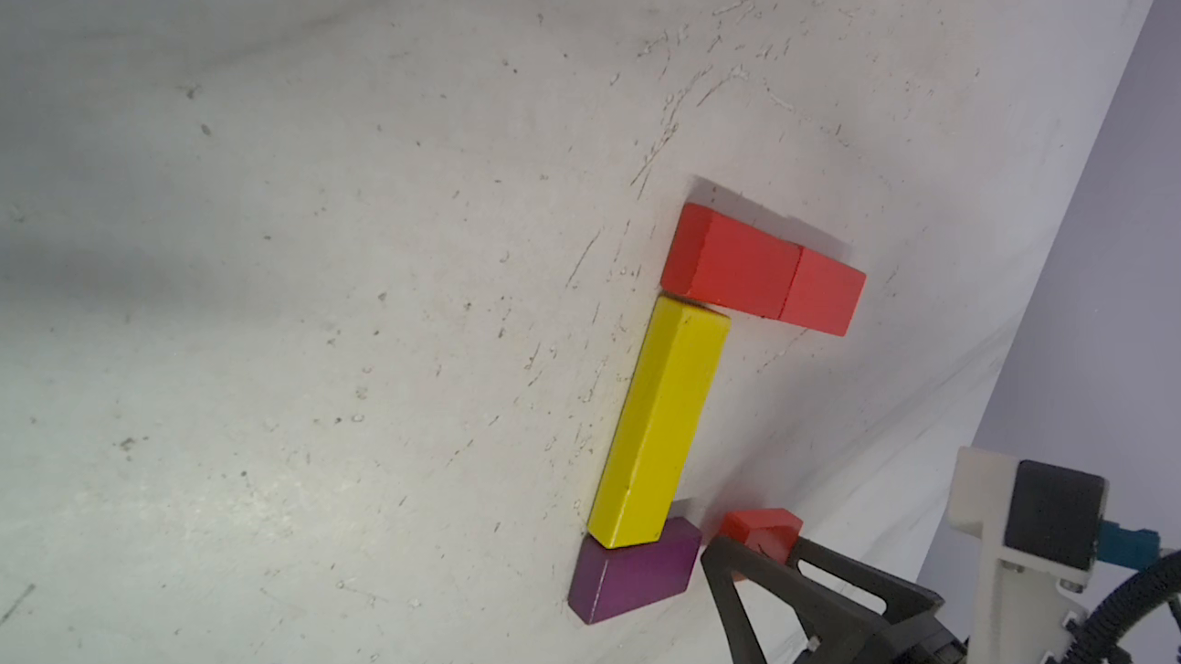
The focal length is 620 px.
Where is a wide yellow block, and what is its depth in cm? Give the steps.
Position in the image: (688, 331)
Edge pixels: (619, 547), (695, 306)
Size in the image = sqrt((695 - 619)^2 + (547 - 306)^2) = 253 px
Actual size ≈ 8.9 cm
Depth = focal length * actual size / size in the image = 620 * 8.9 / 253 = 21.8 cm
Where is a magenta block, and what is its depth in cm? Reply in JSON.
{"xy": [627, 578], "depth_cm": 24.2}
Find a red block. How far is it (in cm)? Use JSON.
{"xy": [730, 266], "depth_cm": 21.9}
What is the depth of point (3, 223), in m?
0.11
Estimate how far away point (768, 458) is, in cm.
31.3
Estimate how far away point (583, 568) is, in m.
0.24
